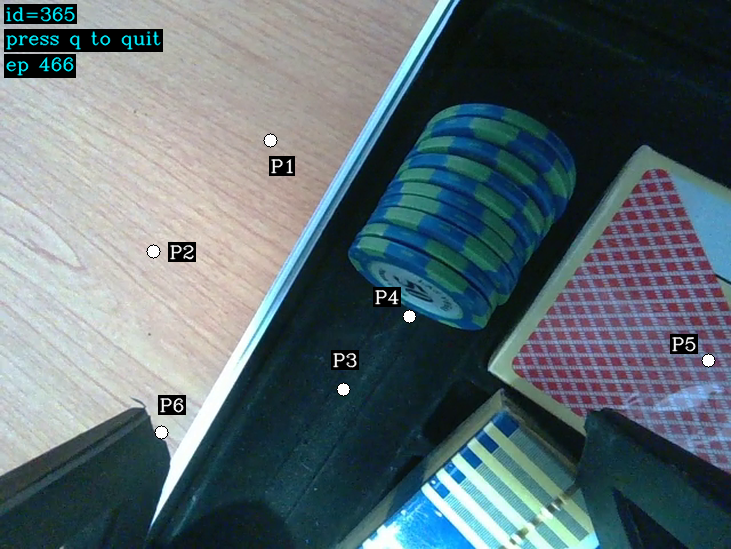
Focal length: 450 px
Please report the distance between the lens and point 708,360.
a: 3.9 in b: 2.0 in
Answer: a
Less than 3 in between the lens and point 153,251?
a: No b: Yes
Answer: a
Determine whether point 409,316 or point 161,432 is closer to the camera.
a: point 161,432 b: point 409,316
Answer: b
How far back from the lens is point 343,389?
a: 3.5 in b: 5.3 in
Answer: b
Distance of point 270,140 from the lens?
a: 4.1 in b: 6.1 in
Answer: b
